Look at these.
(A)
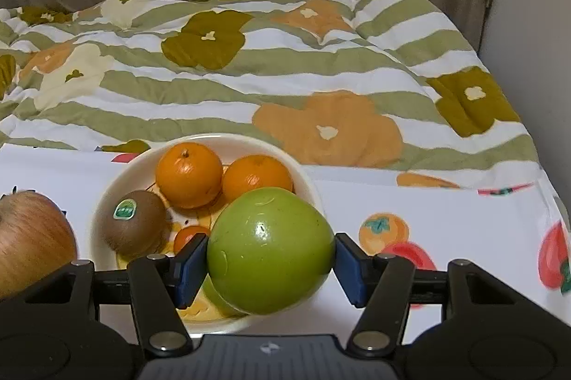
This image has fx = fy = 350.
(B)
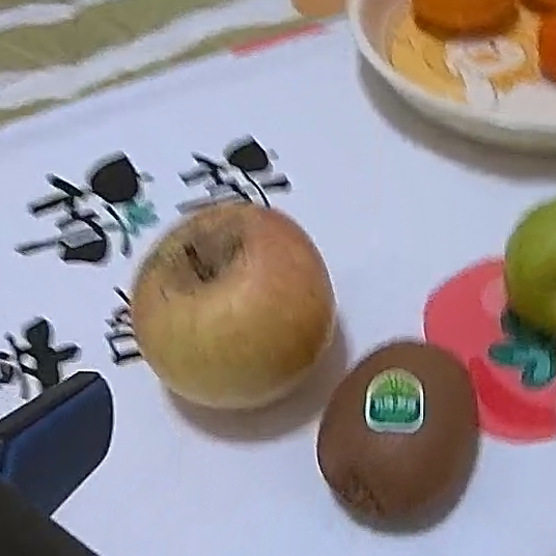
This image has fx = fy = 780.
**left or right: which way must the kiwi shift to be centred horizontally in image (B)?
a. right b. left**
b

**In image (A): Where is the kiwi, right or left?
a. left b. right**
a

